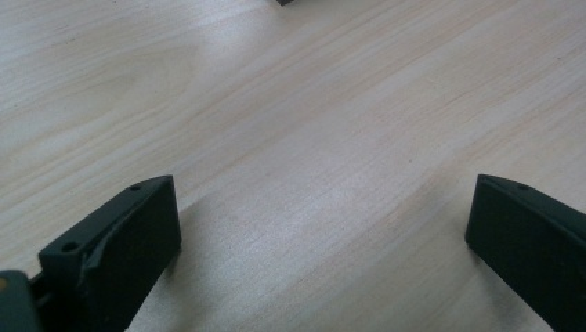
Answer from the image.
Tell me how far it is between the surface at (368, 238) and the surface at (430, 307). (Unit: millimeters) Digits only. 27
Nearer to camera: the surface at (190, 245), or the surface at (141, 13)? surface at (190, 245)
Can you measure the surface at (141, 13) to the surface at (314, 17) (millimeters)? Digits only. 86
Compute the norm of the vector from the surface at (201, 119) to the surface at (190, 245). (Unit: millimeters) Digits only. 50
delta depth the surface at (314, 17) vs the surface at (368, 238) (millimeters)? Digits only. 48
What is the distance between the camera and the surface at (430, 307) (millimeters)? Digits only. 90
